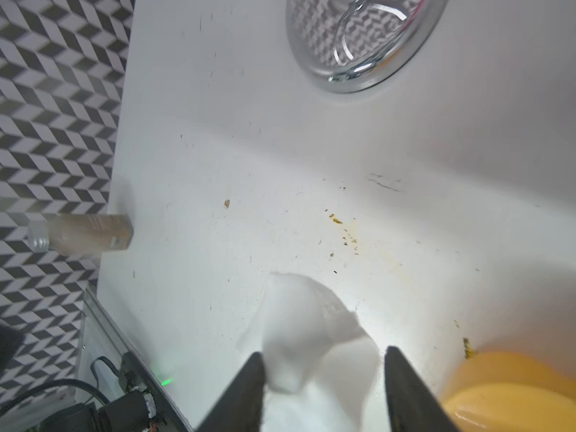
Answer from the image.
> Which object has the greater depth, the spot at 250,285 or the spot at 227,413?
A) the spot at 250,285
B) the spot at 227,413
A
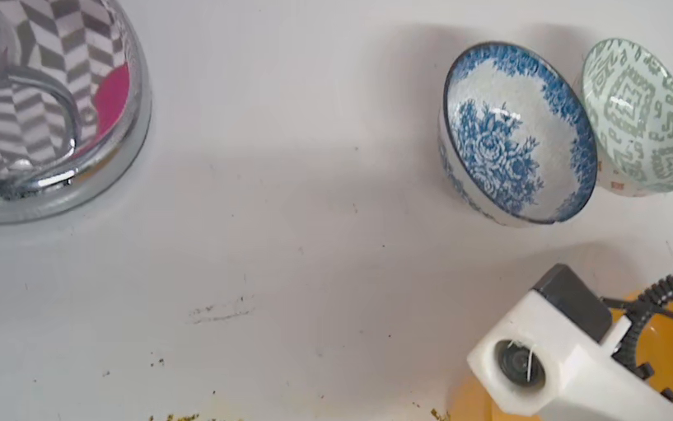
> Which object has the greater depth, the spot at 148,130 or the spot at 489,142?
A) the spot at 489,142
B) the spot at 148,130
A
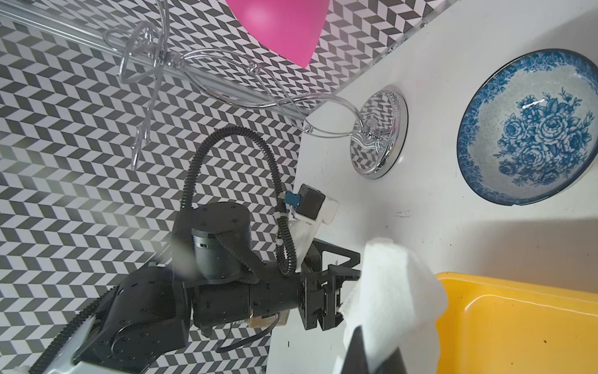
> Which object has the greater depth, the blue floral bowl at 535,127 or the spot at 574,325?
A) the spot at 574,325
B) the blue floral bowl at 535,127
B
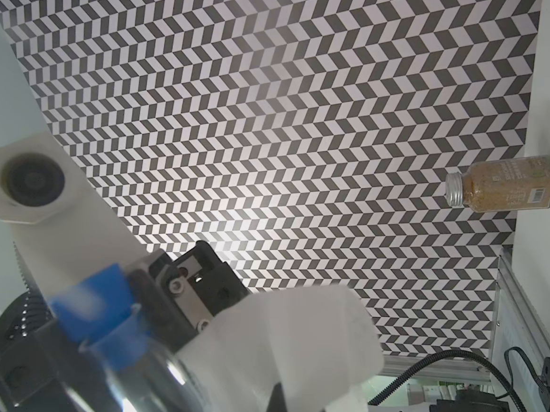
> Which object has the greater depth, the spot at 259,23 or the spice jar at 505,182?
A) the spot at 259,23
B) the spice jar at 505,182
A
